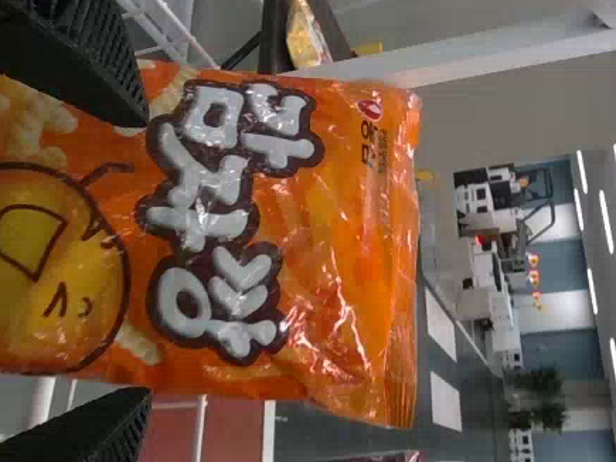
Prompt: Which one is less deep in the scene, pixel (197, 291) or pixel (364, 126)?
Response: Pixel (197, 291).

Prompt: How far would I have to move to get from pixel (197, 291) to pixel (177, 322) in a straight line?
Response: They're about 0.6 in apart.

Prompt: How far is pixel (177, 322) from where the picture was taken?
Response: Looks like 8.7 in.

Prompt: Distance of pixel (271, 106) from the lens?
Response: It's 9.7 in away.

